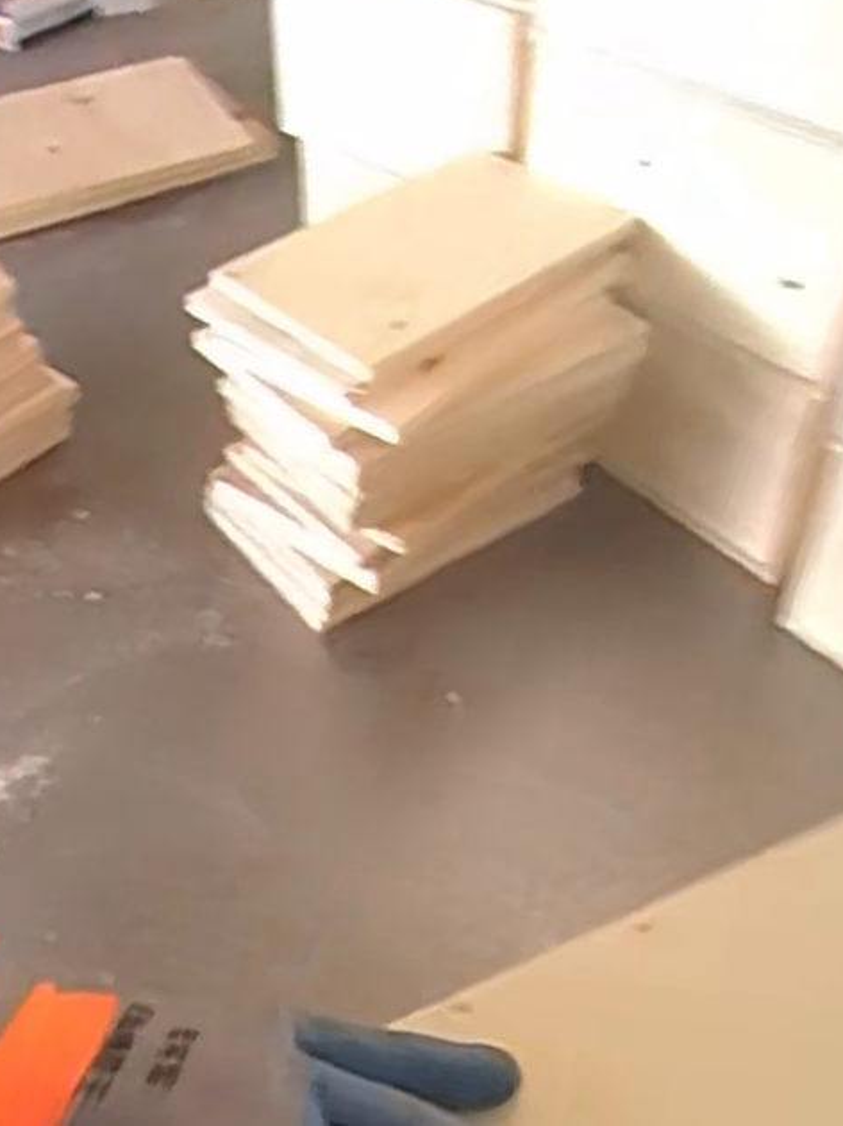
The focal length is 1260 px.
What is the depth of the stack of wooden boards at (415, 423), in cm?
67.7
